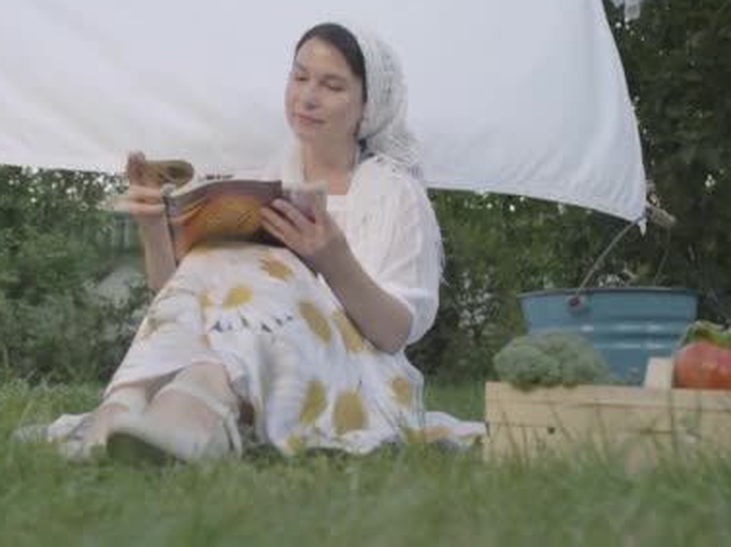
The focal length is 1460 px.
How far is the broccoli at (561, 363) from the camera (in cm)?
161.3
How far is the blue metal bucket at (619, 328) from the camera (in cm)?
317.8
